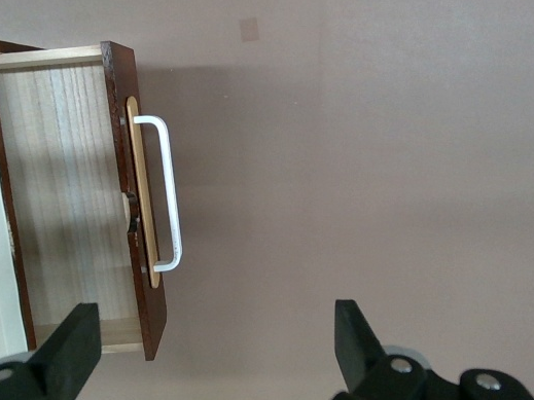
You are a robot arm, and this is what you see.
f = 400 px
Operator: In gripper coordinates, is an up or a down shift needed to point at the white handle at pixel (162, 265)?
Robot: For pointing at the white handle at pixel (162, 265), the required vertical shift in the end effector's frame is down.
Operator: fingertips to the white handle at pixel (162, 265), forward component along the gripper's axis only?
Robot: The forward distance from the fingertips along the tool axis to the white handle at pixel (162, 265) is 25.9 cm.
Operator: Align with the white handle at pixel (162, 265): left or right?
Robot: Compared with the jaws, the white handle at pixel (162, 265) is off to the left.
